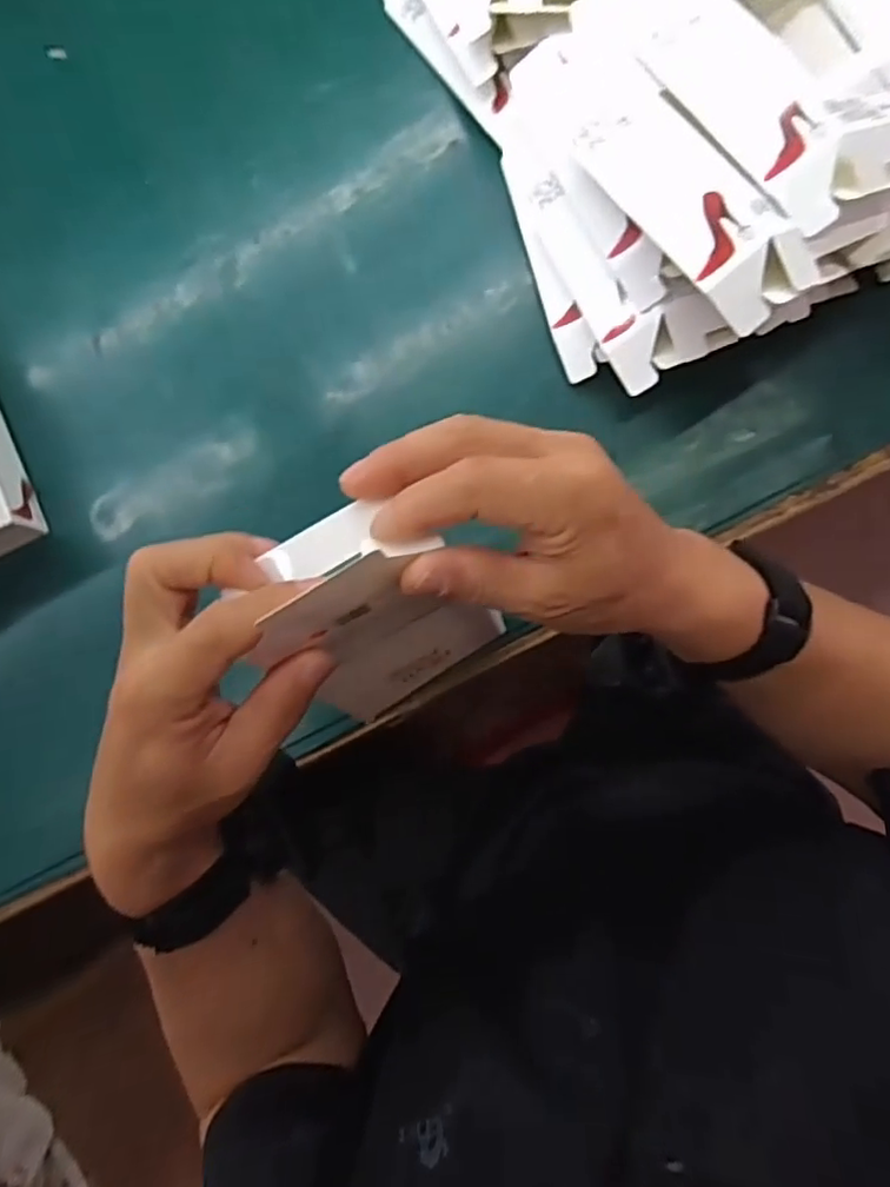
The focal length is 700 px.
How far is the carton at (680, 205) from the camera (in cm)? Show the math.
Edges: (566, 64), (765, 280)
Real size ≈ 15.8 cm
Apparent size = sqrt((765 - 566)^2 + (280 - 64)^2) = 294 px
Distance = focal length * real size / apparent size = 700 * 15.8 / 294 = 37.6 cm
